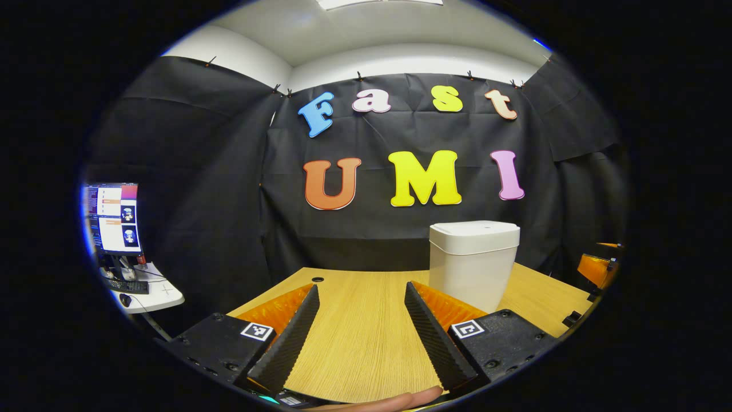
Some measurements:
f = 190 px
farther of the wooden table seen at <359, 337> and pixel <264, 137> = pixel <264, 137>
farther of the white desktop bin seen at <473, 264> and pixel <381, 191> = pixel <381, 191>
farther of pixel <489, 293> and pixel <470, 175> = pixel <470, 175>
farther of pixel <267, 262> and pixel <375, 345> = pixel <267, 262>
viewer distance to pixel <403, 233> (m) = 0.772
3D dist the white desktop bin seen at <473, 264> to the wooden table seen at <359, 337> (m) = 0.309
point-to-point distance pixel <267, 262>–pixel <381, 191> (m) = 0.723
